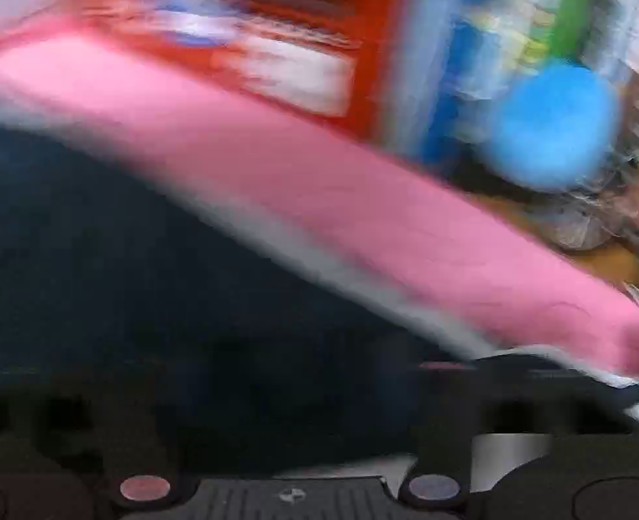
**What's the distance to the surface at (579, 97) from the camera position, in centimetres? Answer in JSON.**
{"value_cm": 21.7}

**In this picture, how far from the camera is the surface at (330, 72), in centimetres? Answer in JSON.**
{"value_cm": 30.2}

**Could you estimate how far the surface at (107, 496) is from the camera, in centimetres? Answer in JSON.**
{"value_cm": 5.4}

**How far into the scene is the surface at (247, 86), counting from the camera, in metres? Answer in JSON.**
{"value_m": 0.334}

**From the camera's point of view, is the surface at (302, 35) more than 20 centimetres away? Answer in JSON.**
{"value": true}

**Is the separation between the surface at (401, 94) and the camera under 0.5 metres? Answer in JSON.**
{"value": true}

